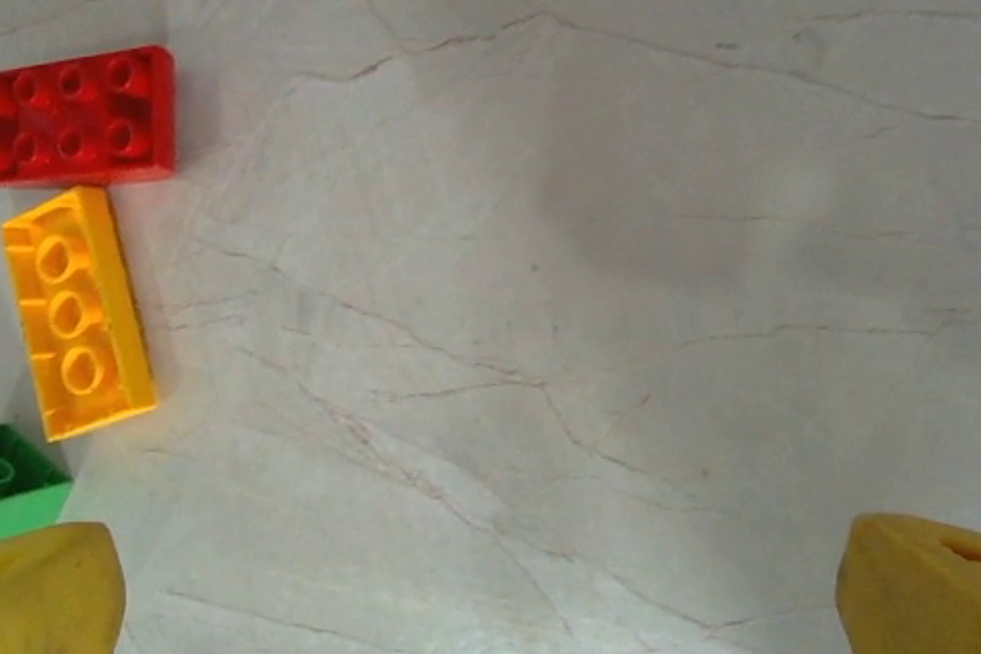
Prompt: Is less or more of the orange brick at x=78, y=311 found on the photo's left half than on its right half?
Response: more

Prompt: Looking from the bottom of the picture upward, is the red brick at x=74, y=114 seen earlier than the orange brick at x=78, y=311?
Response: no

